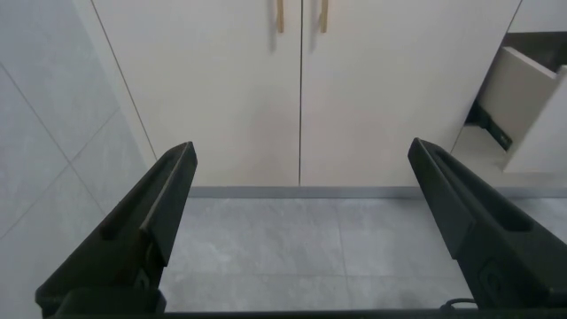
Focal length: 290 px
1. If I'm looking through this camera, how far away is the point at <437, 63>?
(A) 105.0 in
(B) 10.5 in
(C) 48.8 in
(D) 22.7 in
(D)
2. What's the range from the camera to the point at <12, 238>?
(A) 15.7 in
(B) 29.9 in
(A)
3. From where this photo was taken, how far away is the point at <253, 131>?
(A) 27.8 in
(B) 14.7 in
(A)
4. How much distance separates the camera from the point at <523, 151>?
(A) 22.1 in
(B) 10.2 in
(A)
